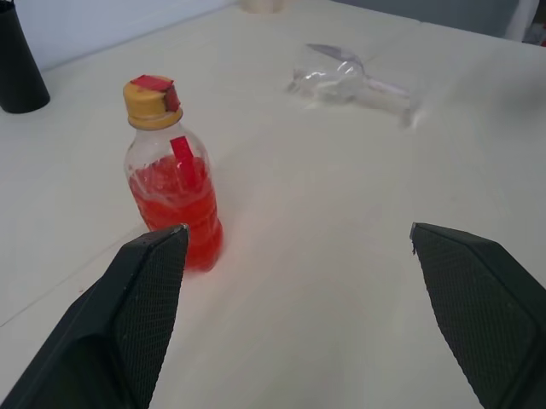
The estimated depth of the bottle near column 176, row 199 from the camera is 0.220 metres.
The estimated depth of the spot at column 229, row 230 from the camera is 0.318 metres.
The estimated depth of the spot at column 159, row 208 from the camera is 0.223 metres.
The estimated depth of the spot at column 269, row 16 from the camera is 0.746 metres.
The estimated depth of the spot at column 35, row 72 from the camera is 0.460 metres.
